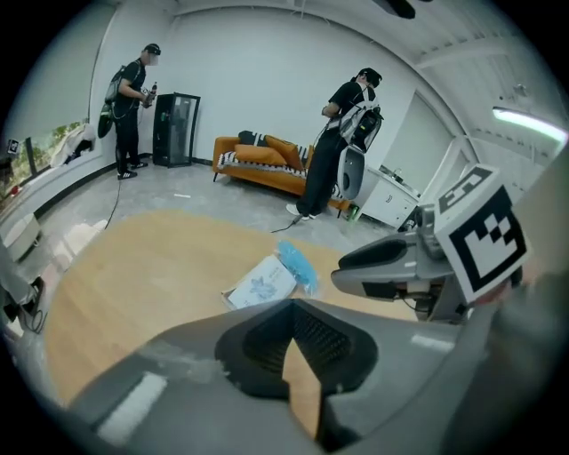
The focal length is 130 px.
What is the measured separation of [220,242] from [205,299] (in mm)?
134

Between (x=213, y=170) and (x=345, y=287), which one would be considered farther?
(x=213, y=170)

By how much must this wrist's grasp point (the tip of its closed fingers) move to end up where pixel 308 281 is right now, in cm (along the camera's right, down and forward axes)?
(3.0, 4.1, 14.4)

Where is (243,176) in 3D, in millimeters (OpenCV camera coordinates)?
(-490, -611, 1336)

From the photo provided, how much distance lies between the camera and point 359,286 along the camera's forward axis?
122mm

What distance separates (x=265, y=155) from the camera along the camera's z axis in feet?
3.933

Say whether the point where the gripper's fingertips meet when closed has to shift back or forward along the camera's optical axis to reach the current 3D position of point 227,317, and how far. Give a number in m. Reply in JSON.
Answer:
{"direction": "back", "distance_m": 0.034}

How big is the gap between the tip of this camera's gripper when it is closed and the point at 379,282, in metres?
0.074

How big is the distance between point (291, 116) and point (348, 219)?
158.0 cm

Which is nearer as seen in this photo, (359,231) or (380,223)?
(359,231)

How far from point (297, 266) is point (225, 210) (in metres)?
1.035

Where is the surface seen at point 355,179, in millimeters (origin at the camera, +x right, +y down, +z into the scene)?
(609, -499, 1111)

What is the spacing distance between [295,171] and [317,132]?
752 mm

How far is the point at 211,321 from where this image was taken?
0.236 feet

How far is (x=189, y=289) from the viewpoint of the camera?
0.601 ft

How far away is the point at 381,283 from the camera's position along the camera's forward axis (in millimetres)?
102

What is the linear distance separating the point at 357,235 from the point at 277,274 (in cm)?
153.1

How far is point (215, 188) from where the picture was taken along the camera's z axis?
1310mm

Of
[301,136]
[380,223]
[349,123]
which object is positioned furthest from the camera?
[380,223]

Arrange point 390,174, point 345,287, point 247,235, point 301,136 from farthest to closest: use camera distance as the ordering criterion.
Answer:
point 390,174
point 301,136
point 247,235
point 345,287

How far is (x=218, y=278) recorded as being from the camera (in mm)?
217

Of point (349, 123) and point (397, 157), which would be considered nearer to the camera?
point (349, 123)

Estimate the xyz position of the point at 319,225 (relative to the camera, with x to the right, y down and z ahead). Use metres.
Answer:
(0.327, -0.084, 1.402)

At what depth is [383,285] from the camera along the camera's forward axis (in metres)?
0.102

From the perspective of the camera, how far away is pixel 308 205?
1.265 m

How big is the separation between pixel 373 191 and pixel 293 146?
3.903ft

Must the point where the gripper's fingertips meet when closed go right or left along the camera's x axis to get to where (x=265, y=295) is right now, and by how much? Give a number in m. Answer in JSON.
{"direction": "left", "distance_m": 0.045}
